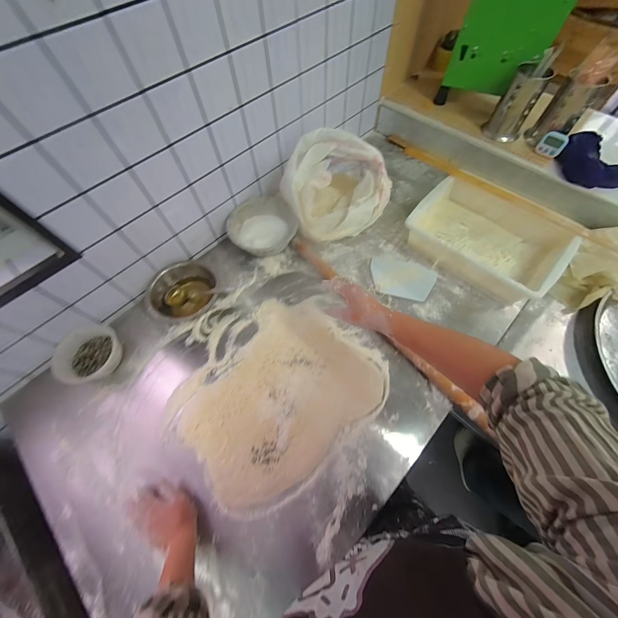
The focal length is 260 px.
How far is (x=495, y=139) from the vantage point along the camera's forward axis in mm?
907

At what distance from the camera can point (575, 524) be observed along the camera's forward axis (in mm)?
195

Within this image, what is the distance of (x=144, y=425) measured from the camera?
2.031 ft

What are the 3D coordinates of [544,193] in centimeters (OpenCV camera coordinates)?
(74.3, -36.4, 83.4)

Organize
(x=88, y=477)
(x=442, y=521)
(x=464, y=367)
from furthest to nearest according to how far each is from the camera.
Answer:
1. (x=88, y=477)
2. (x=442, y=521)
3. (x=464, y=367)

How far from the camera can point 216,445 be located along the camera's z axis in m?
0.591

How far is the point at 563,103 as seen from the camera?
0.767 metres

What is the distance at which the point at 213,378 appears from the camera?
66.5cm

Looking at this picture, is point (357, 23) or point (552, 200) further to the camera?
point (552, 200)

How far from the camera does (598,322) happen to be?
0.693m

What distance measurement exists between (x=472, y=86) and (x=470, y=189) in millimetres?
400

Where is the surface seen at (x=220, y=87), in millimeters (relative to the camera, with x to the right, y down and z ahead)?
(-195, -487, 582)

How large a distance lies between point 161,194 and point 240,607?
33.96 inches

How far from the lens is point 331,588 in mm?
289

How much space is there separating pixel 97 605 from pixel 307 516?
40.7 centimetres

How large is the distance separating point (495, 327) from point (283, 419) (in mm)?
603

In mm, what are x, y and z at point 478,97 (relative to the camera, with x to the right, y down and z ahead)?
(584, -729, 910)

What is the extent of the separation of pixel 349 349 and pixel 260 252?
380mm

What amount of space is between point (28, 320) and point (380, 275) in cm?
87.2

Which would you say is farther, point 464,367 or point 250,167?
point 250,167

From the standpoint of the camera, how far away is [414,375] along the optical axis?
2.140 ft

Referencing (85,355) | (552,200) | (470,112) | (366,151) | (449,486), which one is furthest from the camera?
(449,486)

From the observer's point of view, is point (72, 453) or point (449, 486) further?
point (449, 486)
